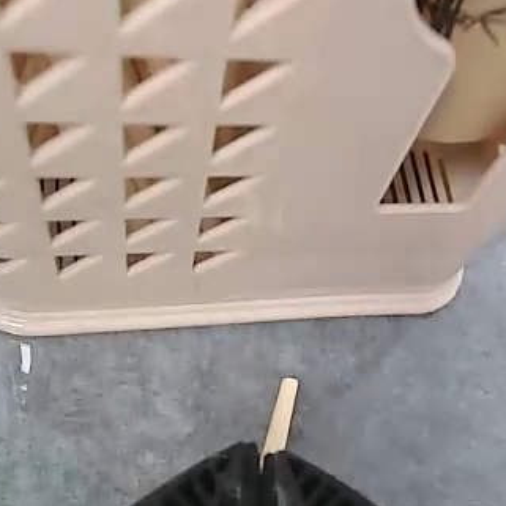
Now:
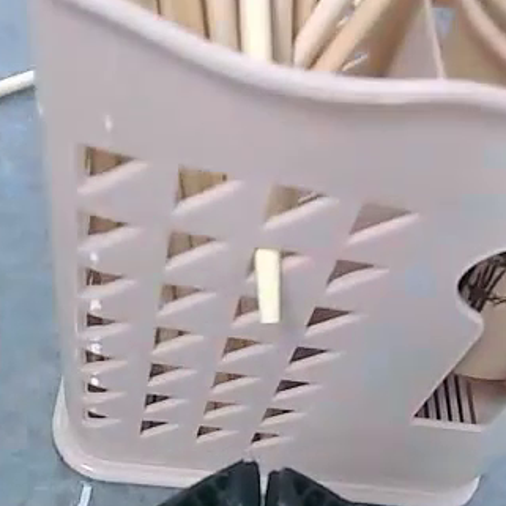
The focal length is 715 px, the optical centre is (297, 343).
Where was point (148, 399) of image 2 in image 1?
[53, 228]
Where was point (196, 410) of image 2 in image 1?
[115, 234]
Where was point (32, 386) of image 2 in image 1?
out of view
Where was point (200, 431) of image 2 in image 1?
[129, 260]
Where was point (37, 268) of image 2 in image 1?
out of view
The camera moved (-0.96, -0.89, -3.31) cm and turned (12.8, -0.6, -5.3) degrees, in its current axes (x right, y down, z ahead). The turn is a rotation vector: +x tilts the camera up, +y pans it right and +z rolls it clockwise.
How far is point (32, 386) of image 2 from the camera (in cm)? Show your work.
Same point in image 1: out of view, so can't triangulate
Depth ≈ 22.9 cm
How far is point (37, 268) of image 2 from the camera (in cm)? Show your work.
Same point in image 1: out of view, so can't triangulate
Depth ≈ 25.2 cm
